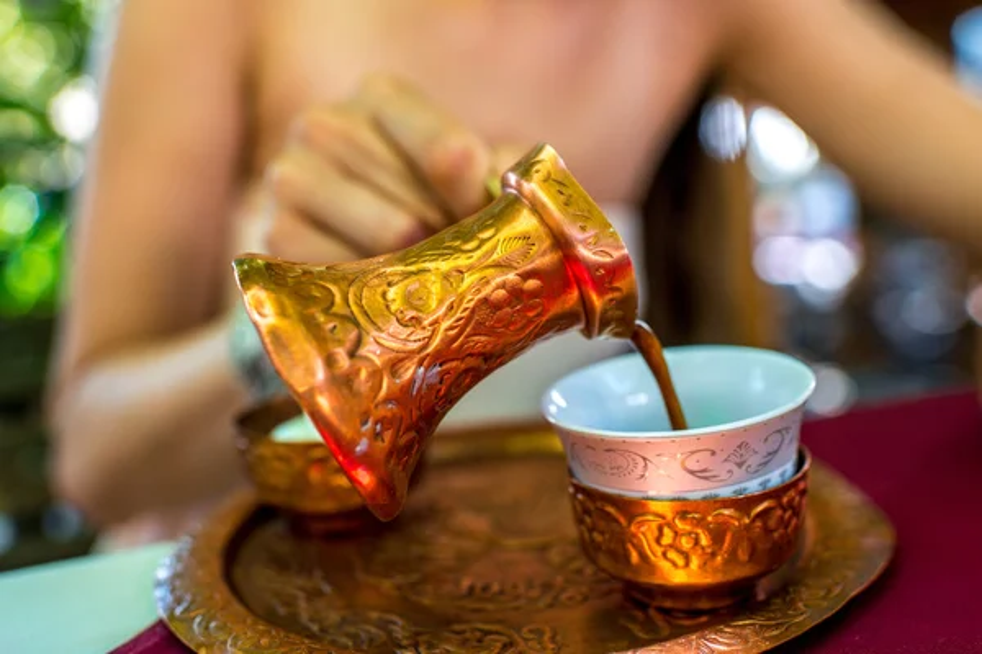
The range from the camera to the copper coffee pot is thirty-three centimetres.
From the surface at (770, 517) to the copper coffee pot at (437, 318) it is nine centimetres.
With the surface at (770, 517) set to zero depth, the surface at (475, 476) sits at thirteen centimetres.
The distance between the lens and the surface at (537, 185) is thirty-four centimetres.
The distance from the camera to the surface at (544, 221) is thirty-four centimetres.
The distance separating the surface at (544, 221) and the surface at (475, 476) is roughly fifteen centimetres.
